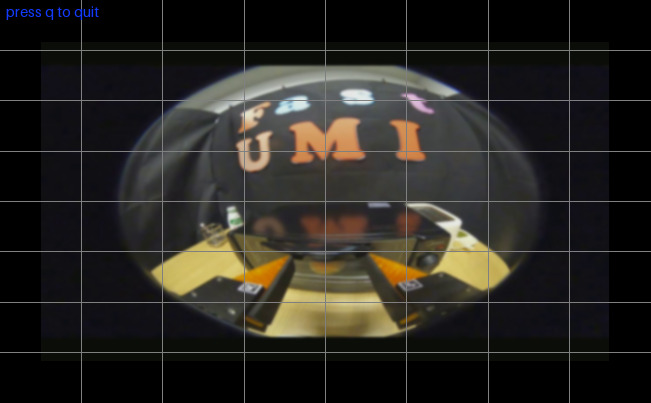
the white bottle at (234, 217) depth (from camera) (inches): 18.4
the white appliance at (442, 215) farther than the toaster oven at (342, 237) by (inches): 5.8
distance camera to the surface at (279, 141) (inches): 27.5
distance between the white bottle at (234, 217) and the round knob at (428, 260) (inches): 23.6
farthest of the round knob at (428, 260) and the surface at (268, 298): round knob at (428, 260)
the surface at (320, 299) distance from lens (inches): 8.5
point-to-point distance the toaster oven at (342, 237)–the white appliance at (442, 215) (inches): 14.2
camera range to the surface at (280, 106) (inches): 24.0
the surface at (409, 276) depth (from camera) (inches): 3.3
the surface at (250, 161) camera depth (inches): 30.7
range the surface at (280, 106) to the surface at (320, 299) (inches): 39.5
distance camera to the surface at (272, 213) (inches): 12.7
